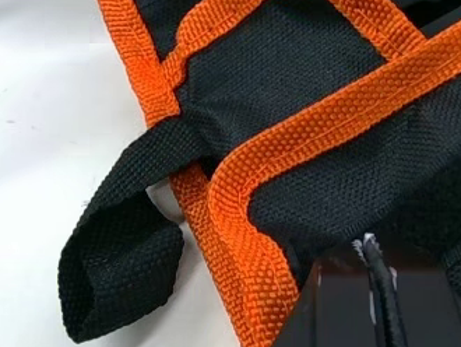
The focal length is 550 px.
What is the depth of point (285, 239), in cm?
10.2
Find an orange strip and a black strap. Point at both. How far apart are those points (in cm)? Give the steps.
Orange strip: at (348, 114), depth ≈ 11.0 cm
Black strap: at (119, 263), depth ≈ 10.4 cm
Difference across the image ≈ 5.3 cm
Depth difference = 11.0 − 10.4 = 0.6 cm
Total distance = √(difference across the image² + depth difference²) = √(5.3² + 0.6²) = 5.3 cm
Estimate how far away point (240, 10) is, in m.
0.13
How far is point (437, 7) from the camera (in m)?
0.13
